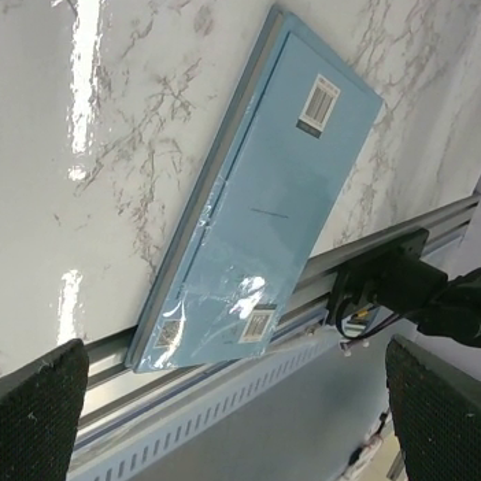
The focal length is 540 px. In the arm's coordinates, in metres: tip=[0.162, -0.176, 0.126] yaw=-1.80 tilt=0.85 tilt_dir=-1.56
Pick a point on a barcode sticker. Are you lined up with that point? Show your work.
Barcode sticker: pixel (321, 100)
Spot straight below the gripper: (9, 194)
Error right in the picture ≈ 0.193 m
Error up in the picture ≈ -0.017 m (measured in the arm's xy plane; from this camera angle, the point appears above the landing spot)
Picture right, in the arm's axes = (cos(yaw), sin(yaw)) = (cos(-1.80), sin(-1.80)) = (-0.227, -0.974)
Picture up, in the arm's axes = (-sin(yaw), cos(yaw)) = (0.974, -0.227)
Move = error right × picture right + error up × picture up = 0.193 × (-0.227, -0.974) + (-0.017) × (0.974, -0.227) = (-0.060, -0.184) m
New position = tip + move = (0.162, -0.176) + (-0.060, -0.184) = (0.102, -0.360) m
Distance to move = √((-0.060)² + (-0.184)²) = 0.194 m
Lined up (within 0.02 m)? 0.194 ≥ 0.02, so no
